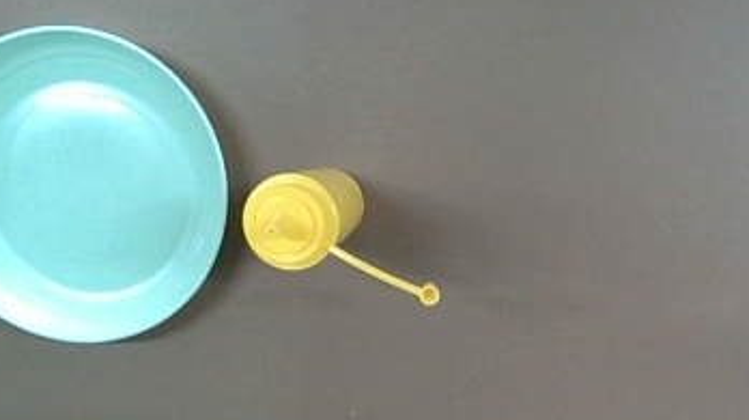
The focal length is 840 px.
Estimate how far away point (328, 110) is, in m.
0.534
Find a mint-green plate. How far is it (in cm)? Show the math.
Location: (72, 177)
Edge pixels: (72, 29), (72, 341)
Size in the image = 341 - 29 = 312 px
True size: about 19.7 cm
Distance = focal length * true size / size in the image = 840 * 19.7 / 312 = 53.0 cm
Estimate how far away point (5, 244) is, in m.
0.549
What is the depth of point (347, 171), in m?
0.542
